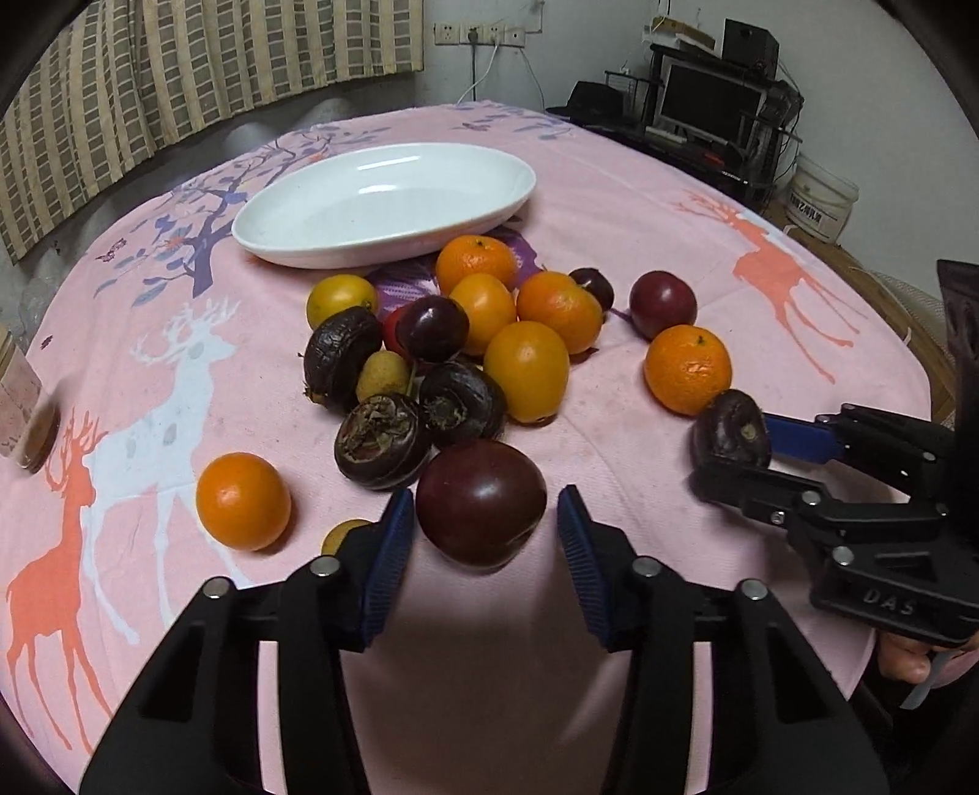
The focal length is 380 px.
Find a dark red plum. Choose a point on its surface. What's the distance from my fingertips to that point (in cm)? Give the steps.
Where the fingertips would meet: at (483, 500), depth ≈ 13.1 cm
Dark red plum: at (481, 501), depth ≈ 10.5 cm
Ahead = object depth − fingertip depth = 10.5 − 13.1 = -2.6 cm
Right of the fingertips ≈ -0.1 cm
Down from the fingertips ≈ -0.6 cm
Total distance = √(ahead² + right² + down²) = √((-2.6)² + (-0.1)² + (-0.6)²) = 2.7 cm
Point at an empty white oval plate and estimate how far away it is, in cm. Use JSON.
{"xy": [385, 202], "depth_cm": 29.7}
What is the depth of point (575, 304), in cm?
16.3
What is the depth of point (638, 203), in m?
0.312
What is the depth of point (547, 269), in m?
0.235
